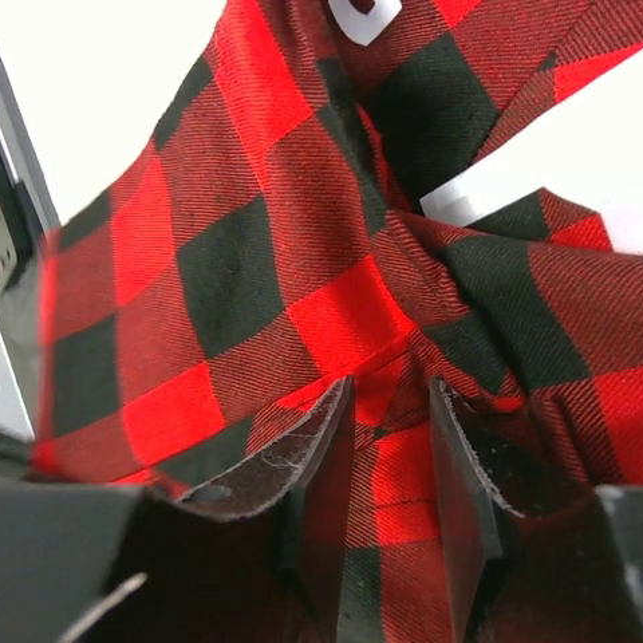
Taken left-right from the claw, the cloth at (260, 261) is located forty millimetres left.
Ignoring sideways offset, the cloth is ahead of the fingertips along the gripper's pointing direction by thirty-seven millimetres.
